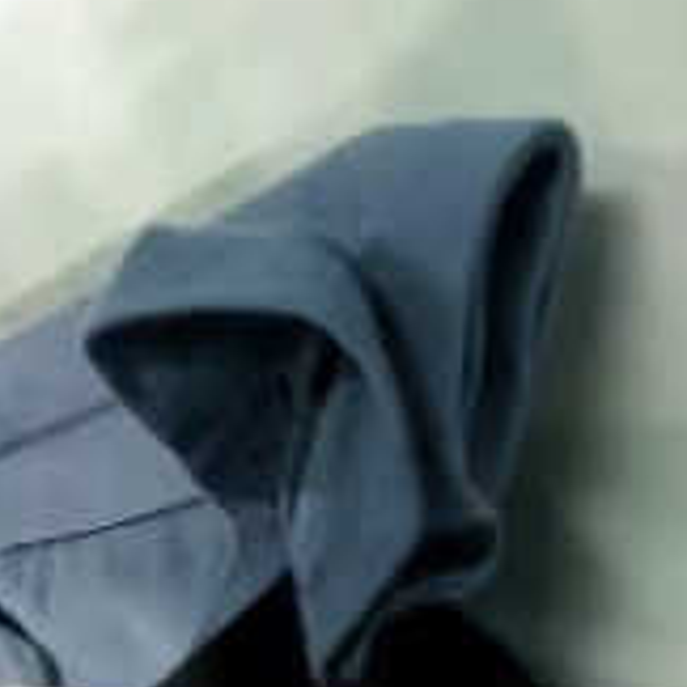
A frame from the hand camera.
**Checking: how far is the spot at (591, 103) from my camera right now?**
~13.3 centimeters

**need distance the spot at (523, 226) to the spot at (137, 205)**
~13.3 centimeters

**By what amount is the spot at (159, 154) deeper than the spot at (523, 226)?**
~8.9 centimeters

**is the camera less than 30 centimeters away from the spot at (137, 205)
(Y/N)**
Y

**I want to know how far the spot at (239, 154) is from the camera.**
~20.5 centimeters

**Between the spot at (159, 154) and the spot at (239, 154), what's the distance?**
~3.4 centimeters

